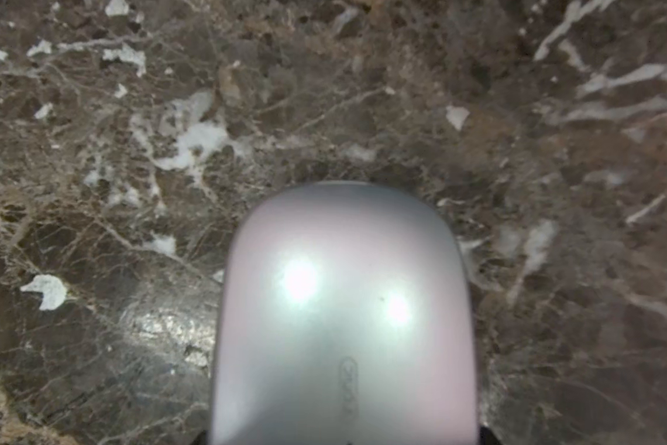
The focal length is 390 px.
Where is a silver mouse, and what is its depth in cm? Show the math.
Position in the image: (343, 434)
Edges: (213, 381), (475, 381)
Apparent span = 475 - 213 = 262 px
True span: about 5.6 cm
Distance = focal length * true span / apparent span = 390 * 5.6 / 262 = 8.3 cm
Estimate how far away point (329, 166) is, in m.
0.131
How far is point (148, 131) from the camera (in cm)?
13.4
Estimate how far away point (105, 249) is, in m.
0.136
